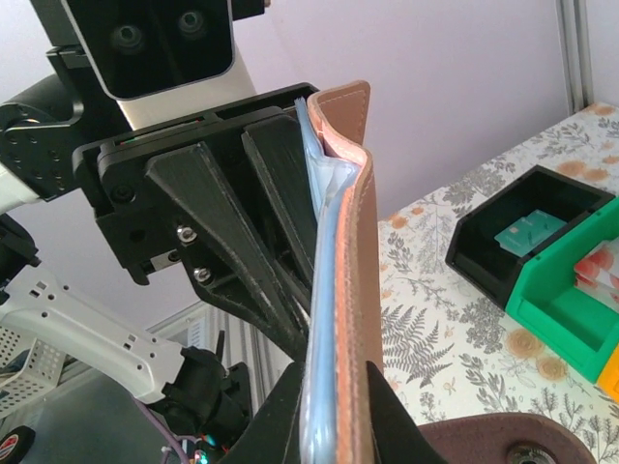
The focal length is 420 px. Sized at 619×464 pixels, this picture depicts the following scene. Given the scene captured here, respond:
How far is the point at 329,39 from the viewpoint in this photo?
24.63 inches

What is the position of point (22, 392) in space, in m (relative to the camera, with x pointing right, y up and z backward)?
(-0.570, -0.321, -0.843)

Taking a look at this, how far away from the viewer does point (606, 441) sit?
369 mm

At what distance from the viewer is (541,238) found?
1.786 feet

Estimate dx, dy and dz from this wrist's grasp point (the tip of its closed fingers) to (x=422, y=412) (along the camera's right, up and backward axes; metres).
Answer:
(0.125, -0.175, -0.379)

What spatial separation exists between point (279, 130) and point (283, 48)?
53.1 cm

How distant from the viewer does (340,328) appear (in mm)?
73

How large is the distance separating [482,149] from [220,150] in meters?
0.736

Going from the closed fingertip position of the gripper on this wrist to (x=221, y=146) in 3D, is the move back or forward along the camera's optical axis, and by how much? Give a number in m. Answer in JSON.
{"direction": "forward", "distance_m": 0.055}

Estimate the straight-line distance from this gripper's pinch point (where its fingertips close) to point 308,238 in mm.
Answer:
47

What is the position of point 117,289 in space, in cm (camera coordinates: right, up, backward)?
(-35.9, -10.8, -79.2)

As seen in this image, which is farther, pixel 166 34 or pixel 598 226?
pixel 598 226

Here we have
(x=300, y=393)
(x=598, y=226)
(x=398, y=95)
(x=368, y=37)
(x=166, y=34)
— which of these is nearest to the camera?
(x=300, y=393)

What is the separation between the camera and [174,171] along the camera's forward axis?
137mm

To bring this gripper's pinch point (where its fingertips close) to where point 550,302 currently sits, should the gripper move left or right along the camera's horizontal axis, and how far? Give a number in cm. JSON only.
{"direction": "right", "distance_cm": 28.7}

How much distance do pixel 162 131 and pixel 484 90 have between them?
0.703m

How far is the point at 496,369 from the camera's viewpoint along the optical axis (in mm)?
467

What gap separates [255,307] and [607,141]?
28.50 inches

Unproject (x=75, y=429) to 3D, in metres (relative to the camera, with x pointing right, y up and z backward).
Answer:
(-0.411, -0.349, -0.742)

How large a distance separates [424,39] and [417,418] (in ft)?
1.822

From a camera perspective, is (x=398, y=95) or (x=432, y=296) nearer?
(x=432, y=296)

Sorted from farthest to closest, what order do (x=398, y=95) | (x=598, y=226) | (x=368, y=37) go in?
(x=398, y=95) → (x=368, y=37) → (x=598, y=226)

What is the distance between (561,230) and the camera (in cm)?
46.6

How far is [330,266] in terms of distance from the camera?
0.085 metres

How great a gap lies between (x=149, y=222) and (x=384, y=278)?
0.531 metres

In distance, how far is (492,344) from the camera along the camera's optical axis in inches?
19.33

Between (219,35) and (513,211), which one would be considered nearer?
(219,35)
